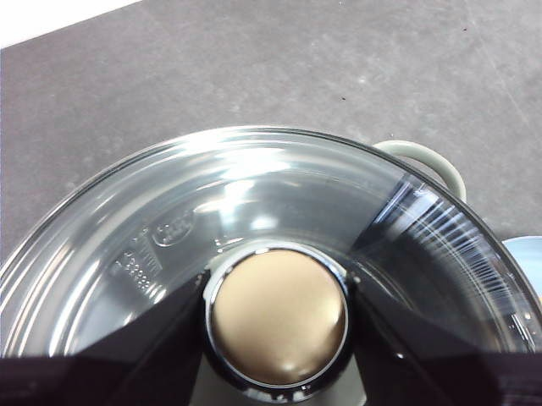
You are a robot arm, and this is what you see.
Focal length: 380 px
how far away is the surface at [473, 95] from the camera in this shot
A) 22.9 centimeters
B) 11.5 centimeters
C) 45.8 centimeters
C)

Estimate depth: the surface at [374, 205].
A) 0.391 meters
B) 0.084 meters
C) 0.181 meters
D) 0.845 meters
C)

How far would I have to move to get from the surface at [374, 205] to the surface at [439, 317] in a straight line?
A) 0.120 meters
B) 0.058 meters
B)

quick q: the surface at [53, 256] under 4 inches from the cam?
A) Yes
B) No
B)

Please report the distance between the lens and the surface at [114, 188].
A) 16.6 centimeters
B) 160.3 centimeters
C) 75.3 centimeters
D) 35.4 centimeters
A)

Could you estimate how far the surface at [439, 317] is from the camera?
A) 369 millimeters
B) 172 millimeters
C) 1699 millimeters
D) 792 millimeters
B)

